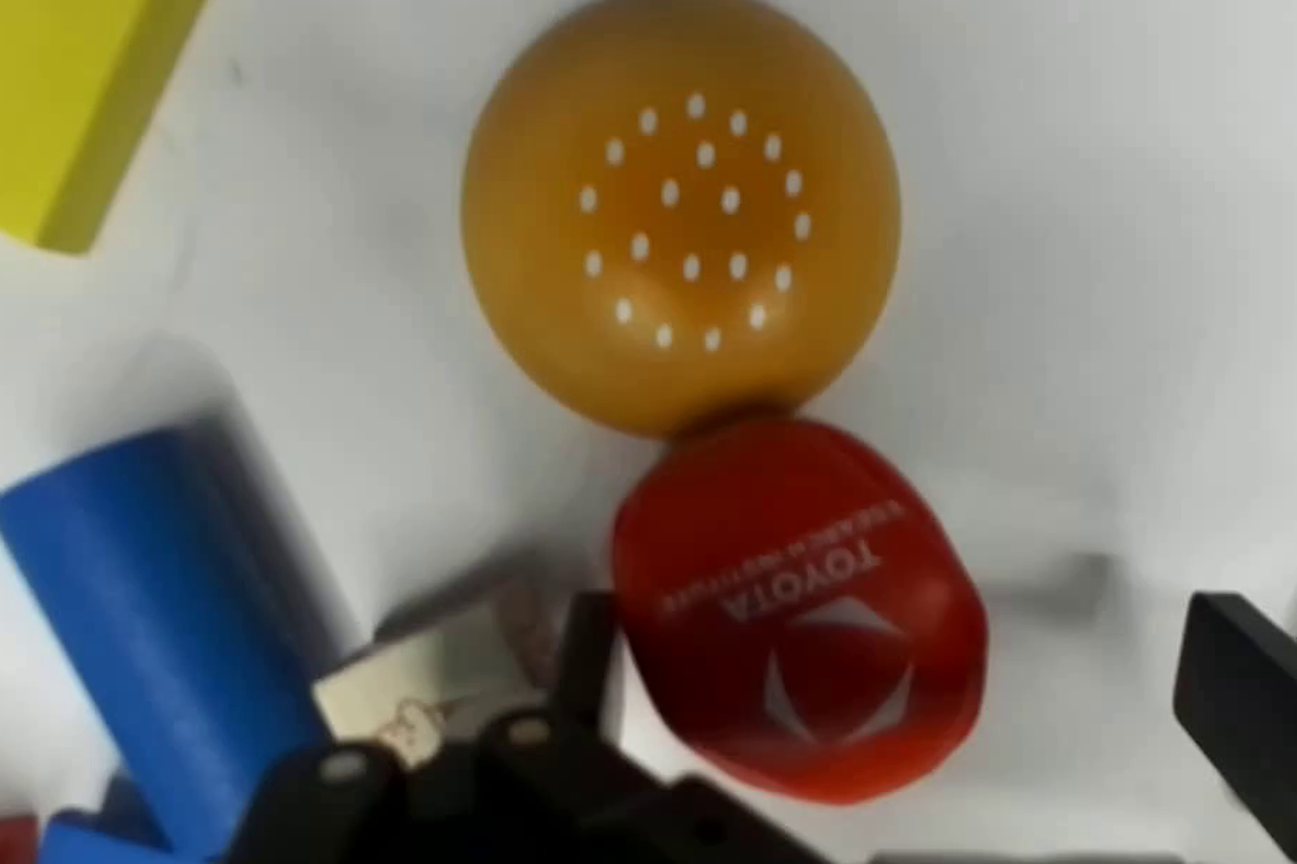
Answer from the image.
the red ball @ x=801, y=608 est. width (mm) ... 48
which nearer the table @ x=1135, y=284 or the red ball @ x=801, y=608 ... red ball
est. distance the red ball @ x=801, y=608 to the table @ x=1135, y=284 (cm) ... 8.9
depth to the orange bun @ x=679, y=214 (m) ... 0.148
